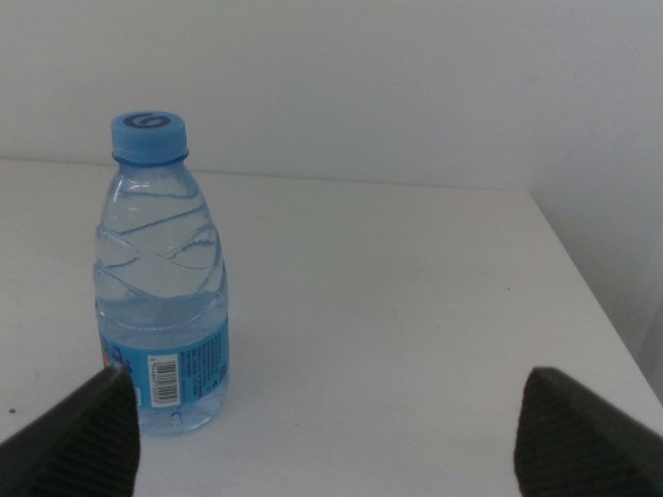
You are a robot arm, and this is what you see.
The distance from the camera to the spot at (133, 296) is 28.7 centimetres.
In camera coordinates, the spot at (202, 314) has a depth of 30.1 centimetres.
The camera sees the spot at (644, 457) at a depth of 8.6 centimetres.
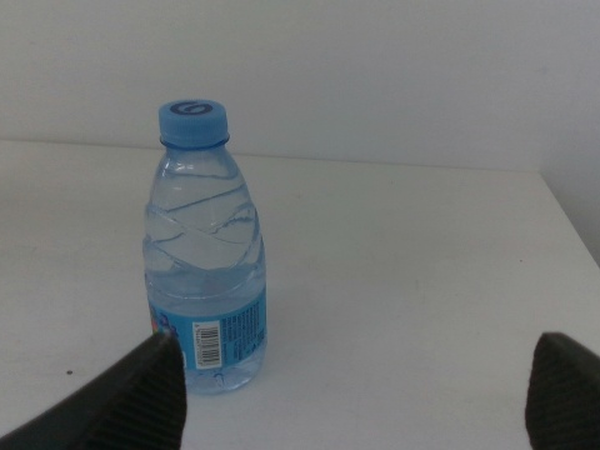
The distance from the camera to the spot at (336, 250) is 48.3 centimetres.
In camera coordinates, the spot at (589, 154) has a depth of 61.9 centimetres.
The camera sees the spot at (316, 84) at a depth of 60.9 centimetres.
